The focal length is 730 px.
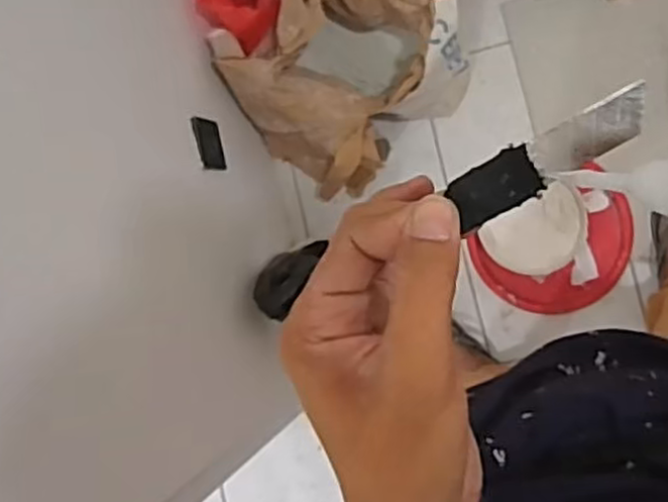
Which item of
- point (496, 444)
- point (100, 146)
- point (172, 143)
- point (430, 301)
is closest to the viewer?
point (430, 301)

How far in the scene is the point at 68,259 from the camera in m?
0.865

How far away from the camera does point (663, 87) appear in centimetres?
136.3

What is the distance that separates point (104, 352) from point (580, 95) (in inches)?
38.64

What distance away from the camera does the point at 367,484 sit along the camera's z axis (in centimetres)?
26.0

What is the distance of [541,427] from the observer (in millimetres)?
448

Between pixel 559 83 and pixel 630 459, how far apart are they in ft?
3.731

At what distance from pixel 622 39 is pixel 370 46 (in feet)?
1.648

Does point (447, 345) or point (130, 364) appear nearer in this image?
point (447, 345)

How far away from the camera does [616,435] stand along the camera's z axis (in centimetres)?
41.7

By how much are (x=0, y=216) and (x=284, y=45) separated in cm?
58.6

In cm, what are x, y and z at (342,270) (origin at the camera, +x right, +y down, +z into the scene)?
(0.4, 0.6, 27.2)

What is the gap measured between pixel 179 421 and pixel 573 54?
98.2cm

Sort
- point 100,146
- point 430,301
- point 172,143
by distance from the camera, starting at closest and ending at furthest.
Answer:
point 430,301, point 100,146, point 172,143

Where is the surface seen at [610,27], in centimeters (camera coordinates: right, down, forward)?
(54.4, -43.9, 134.4)

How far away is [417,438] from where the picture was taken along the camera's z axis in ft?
0.812

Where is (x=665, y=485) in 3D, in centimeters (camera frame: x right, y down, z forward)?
(16.6, 11.6, 36.0)

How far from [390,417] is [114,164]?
29.32 inches

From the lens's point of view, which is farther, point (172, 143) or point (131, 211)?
point (172, 143)

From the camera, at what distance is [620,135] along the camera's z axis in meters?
0.248

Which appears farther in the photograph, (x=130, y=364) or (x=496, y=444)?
(x=130, y=364)

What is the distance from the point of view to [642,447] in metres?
0.398

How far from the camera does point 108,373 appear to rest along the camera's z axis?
91.6cm
